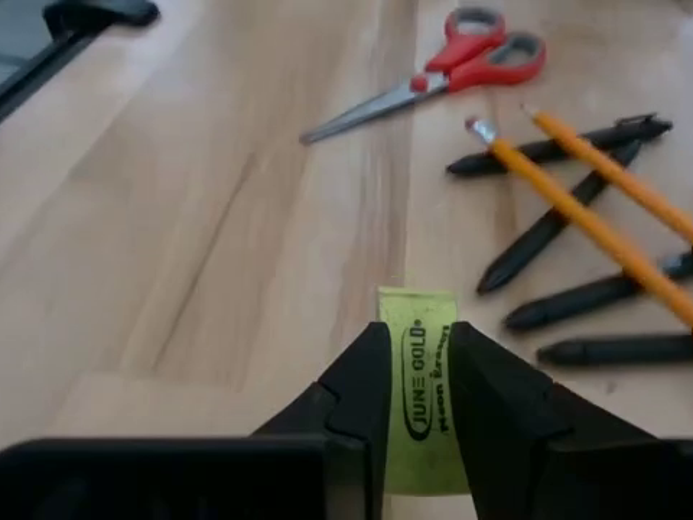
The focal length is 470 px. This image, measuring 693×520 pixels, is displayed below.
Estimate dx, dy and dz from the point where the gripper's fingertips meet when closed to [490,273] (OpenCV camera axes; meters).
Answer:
(0.036, -0.014, 0.058)

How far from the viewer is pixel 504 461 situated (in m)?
0.068

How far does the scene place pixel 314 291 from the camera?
16.4 centimetres

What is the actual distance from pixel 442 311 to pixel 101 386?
10.0 centimetres

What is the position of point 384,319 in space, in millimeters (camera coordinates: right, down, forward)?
(9, 14, 110)

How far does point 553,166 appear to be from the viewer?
222 millimetres

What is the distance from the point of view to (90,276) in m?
0.162

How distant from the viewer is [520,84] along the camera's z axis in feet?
0.904

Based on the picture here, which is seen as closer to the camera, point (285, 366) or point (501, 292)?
point (285, 366)

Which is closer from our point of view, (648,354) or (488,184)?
(648,354)

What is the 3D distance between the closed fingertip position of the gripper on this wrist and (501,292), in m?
0.074

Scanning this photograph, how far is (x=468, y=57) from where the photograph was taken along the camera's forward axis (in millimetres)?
274

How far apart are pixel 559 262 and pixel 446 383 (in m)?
0.106

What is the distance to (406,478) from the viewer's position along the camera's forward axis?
92 millimetres

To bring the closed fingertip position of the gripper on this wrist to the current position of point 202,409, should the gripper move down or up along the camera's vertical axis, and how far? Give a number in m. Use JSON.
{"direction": "down", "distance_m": 0.023}

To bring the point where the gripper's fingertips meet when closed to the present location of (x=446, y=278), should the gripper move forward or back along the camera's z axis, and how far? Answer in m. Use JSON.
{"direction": "forward", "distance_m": 0.063}

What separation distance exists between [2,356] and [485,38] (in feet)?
0.945

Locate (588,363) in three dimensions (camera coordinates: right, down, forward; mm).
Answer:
(79, 34, 147)

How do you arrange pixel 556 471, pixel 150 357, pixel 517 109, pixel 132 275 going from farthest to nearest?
pixel 517 109 → pixel 132 275 → pixel 150 357 → pixel 556 471

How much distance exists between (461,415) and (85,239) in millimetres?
148

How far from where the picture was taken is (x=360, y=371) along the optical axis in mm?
78

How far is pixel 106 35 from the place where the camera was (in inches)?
10.85

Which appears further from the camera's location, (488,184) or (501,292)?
(488,184)

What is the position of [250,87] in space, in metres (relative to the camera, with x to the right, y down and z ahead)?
(-0.050, -0.091, 0.250)

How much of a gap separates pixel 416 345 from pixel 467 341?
16 mm

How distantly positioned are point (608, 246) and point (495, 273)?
0.151 ft

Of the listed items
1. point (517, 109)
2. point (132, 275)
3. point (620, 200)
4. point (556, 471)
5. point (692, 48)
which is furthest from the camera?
point (692, 48)
